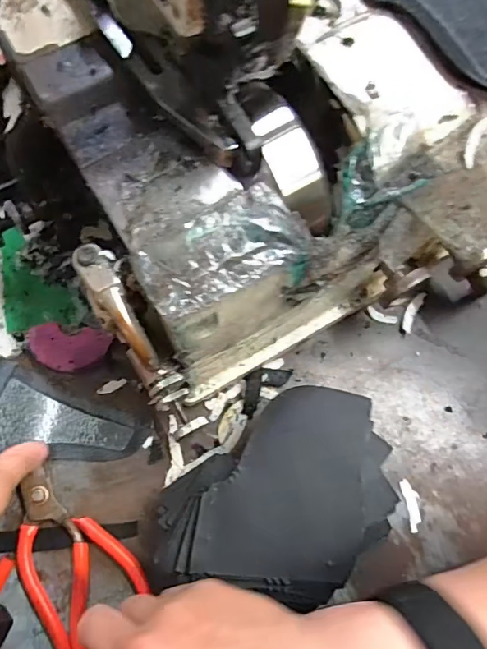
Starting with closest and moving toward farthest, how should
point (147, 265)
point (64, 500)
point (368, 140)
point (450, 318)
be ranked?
point (147, 265) < point (368, 140) < point (64, 500) < point (450, 318)

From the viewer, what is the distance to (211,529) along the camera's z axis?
0.845ft

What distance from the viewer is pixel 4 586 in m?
0.286

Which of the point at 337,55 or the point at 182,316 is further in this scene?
the point at 337,55

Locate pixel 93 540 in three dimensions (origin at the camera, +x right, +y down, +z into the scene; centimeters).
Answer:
(-9.6, 13.9, 29.4)

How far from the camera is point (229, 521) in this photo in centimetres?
26.1

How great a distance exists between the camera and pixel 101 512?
1.000ft

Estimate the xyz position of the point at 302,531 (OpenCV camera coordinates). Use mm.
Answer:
(33, 118, 265)

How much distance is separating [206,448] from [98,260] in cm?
15.7

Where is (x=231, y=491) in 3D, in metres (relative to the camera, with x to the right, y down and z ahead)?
(-0.007, 0.096, 0.267)

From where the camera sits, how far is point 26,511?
0.971 feet

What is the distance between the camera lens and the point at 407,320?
0.365 m

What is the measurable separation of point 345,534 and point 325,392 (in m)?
0.082

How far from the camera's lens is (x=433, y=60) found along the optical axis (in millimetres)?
258

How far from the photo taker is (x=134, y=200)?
22.3 cm

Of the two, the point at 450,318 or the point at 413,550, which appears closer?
the point at 413,550

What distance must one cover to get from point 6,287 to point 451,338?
33.1cm

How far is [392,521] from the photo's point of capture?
319mm

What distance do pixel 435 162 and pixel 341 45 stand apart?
7.6 centimetres

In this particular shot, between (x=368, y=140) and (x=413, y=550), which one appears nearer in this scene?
(x=368, y=140)

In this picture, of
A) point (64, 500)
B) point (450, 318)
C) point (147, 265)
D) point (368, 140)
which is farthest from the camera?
point (450, 318)

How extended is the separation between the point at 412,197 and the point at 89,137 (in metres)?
0.163

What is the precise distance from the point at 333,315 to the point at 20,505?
0.807ft
